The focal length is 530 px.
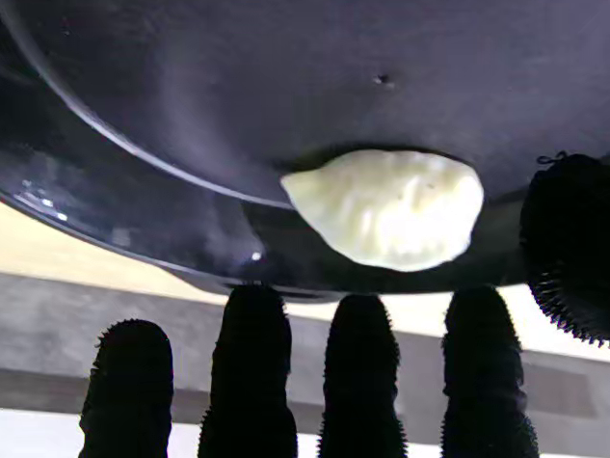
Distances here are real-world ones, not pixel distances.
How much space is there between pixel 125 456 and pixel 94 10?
0.101 meters

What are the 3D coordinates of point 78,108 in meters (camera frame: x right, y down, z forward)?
(-0.066, -0.035, 0.167)

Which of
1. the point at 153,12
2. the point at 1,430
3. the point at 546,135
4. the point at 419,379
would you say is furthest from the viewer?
the point at 419,379

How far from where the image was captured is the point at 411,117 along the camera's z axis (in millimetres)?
162

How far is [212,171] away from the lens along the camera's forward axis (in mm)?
197

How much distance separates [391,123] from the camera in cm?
16.6

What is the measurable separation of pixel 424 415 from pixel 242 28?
396 mm

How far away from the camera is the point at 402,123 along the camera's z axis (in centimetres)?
16.6

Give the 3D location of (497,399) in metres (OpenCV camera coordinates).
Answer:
(0.045, 0.040, 0.117)

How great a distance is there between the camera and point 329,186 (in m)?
0.184

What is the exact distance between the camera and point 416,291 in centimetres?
21.7

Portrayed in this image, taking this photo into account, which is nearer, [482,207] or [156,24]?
[156,24]

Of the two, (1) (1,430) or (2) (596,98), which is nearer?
(2) (596,98)

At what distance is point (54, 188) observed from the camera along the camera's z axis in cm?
17.2

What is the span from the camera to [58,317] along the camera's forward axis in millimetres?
356

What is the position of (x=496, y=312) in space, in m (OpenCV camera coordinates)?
(0.049, 0.022, 0.130)

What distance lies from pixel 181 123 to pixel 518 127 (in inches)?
4.19

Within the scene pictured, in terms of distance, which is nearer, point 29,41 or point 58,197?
point 29,41

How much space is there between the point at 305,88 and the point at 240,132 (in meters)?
0.032

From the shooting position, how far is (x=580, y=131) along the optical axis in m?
0.161

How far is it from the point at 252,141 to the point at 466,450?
0.118 meters

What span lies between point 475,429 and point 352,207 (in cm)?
8.5

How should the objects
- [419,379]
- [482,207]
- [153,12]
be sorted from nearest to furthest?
1. [153,12]
2. [482,207]
3. [419,379]
